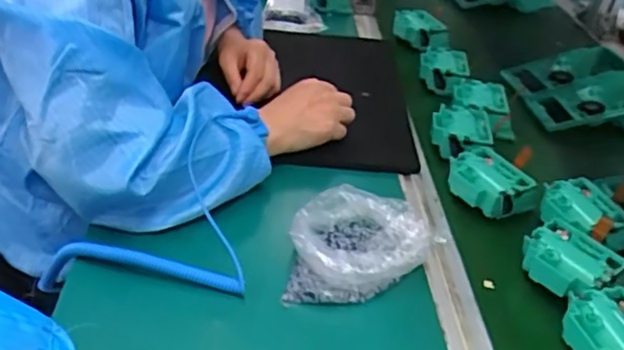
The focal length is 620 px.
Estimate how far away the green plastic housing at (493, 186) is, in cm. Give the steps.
Edge pixels: (451, 157), (526, 211)
Actual size ≈ 9.7 cm
Apparent size = sqrt((526 - 451)^2 + (211 - 157)^2) = 92 px
Distance = focal length * actual size / apparent size = 620 * 9.7 / 92 = 65.4 cm
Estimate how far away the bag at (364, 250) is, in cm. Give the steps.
Edge pixels: (292, 241), (429, 242)
Actual size ≈ 12.0 cm
Apparent size = sqrt((429 - 292)^2 + (242 - 241)^2) = 137 px
Distance = focal length * actual size / apparent size = 620 * 12.0 / 137 = 54.3 cm
